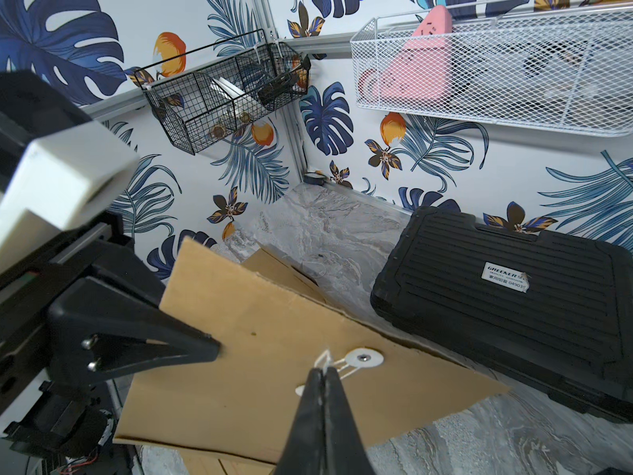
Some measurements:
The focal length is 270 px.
Between the spot at pixel [451, 442] and the spot at pixel [599, 45], the one that lies farther from the camera is the spot at pixel [451, 442].
The range from the camera to the spot at pixel [137, 133] is 622 millimeters.
The spot at pixel [145, 256] is at a depth of 734 millimeters.
Relative to the camera, the spot at pixel [330, 21] sits at a depth of 598 millimeters.
Measured from the camera, the spot at pixel [17, 446] is 386 millimeters away.
From the lens, the spot at pixel [184, 411] is about 229 millimeters away.
Taking depth into account, the spot at pixel [137, 133] and the spot at pixel [145, 256] are 297 millimeters apart.
